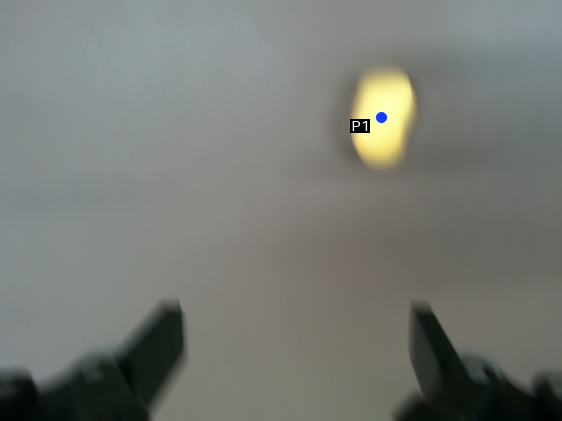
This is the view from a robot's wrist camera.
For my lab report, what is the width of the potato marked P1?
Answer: 0.059 m.
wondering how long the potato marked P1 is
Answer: 0.102 m.
